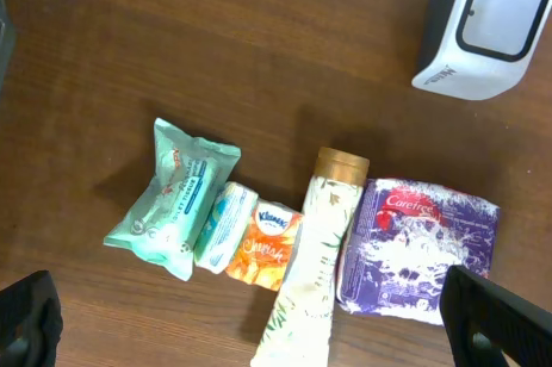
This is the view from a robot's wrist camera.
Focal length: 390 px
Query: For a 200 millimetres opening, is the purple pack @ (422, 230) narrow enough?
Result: yep
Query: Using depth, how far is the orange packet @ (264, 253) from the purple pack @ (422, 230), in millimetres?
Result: Close to 140 millimetres.
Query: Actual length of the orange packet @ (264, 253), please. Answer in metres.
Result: It comes to about 0.074 metres.
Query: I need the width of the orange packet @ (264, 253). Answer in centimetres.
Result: About 4.5 centimetres across.
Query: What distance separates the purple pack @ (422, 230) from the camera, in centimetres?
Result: About 33.5 centimetres.
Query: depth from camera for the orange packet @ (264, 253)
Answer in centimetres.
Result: 34.7 centimetres or so.
